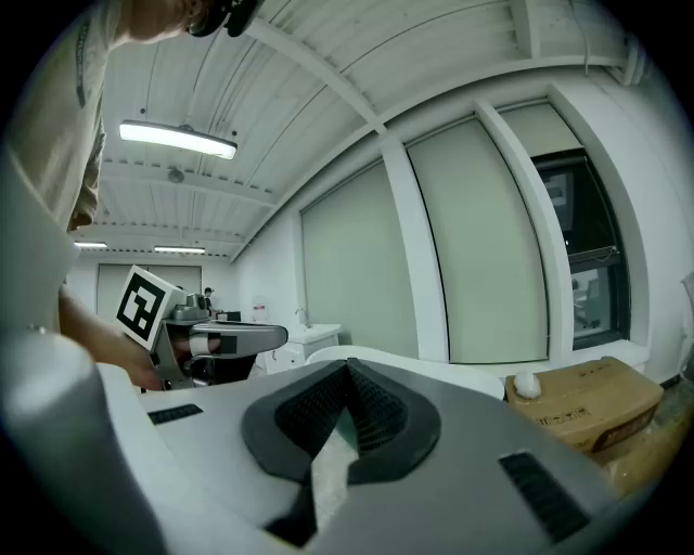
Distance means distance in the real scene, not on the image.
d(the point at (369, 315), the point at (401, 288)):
44 centimeters
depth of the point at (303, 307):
218 centimeters
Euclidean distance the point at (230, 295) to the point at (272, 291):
275 centimeters
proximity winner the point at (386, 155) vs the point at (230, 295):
The point at (386, 155)
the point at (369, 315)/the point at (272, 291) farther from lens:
The point at (272, 291)
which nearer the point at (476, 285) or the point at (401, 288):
The point at (476, 285)
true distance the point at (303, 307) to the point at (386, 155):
204 centimeters
